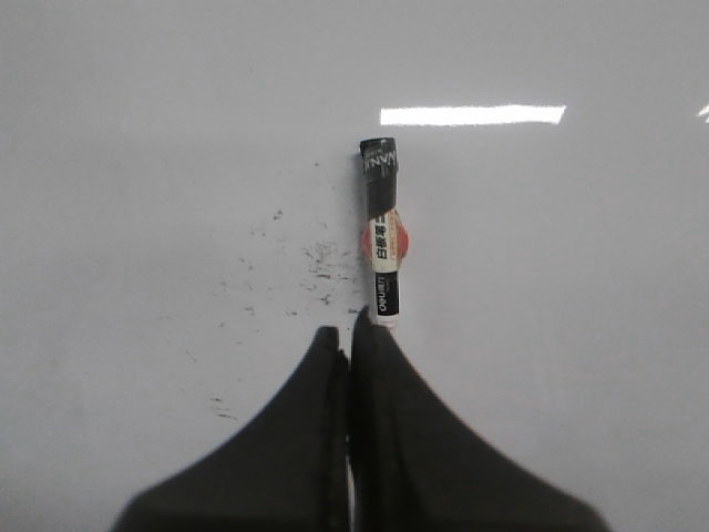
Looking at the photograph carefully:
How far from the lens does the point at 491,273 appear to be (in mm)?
360

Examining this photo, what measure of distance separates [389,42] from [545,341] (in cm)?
22.1

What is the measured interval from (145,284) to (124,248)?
0.086 feet

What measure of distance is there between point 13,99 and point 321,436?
0.341 meters

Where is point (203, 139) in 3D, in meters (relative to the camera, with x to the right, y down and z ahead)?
(-0.094, -0.063, 0.336)

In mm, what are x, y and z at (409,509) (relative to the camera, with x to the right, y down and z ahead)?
(6, 30, 62)

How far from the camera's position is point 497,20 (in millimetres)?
327

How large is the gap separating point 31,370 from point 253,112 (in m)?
0.225

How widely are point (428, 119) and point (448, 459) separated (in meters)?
0.290

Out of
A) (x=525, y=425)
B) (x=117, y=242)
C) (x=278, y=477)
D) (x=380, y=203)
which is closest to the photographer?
(x=278, y=477)

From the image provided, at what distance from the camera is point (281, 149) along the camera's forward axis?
1.115 ft

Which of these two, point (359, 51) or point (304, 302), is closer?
point (359, 51)

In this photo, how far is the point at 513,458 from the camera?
38.7 cm

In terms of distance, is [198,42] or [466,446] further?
[198,42]

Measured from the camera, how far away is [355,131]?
13.35 inches

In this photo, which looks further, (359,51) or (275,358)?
(275,358)

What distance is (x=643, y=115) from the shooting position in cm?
34.1

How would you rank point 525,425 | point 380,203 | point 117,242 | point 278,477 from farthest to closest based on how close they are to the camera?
1. point 525,425
2. point 117,242
3. point 380,203
4. point 278,477

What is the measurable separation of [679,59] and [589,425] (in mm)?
247

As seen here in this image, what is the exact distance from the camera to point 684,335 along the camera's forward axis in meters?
0.372

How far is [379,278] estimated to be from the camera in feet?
1.090

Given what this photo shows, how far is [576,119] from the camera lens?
0.341 meters

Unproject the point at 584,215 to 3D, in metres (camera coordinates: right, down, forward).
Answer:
(0.148, -0.017, 0.354)
